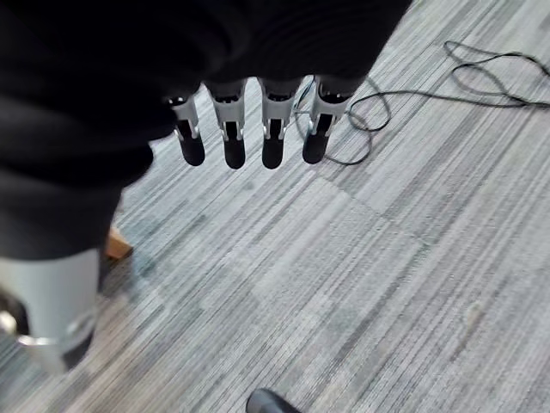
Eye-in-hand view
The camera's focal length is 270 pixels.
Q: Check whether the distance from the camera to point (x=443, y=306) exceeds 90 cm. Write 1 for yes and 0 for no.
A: 0
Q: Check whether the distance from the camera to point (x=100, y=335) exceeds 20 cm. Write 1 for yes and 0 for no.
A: 1
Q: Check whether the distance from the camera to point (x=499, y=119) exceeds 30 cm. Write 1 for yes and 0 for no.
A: 1
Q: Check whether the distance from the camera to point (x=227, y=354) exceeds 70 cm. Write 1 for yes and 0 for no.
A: 0
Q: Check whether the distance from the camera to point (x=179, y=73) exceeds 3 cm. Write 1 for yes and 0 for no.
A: 1
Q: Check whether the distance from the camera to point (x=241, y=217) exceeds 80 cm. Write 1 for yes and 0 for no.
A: 0
